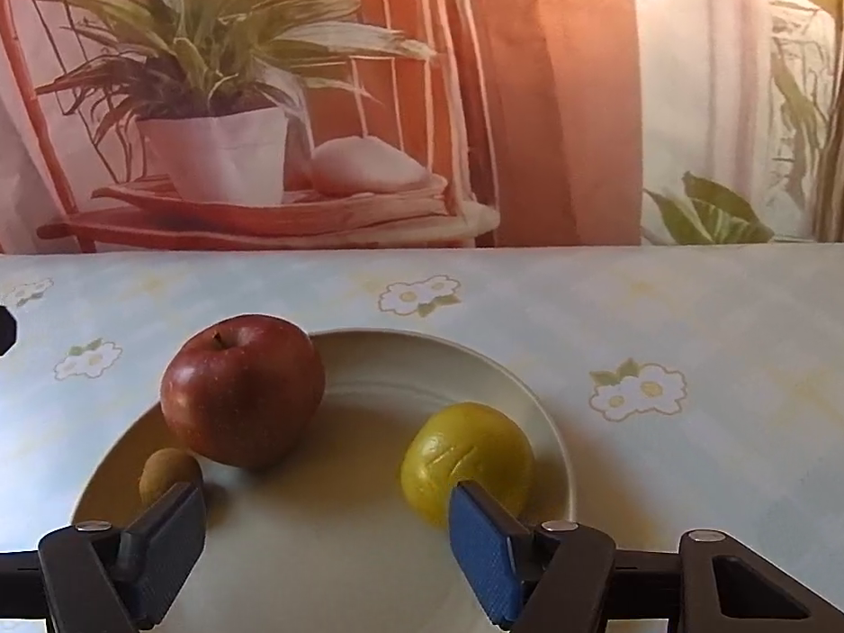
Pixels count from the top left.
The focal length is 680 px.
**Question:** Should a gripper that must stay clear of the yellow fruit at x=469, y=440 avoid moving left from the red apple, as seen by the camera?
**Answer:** no

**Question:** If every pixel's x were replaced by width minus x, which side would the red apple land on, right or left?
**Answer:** right

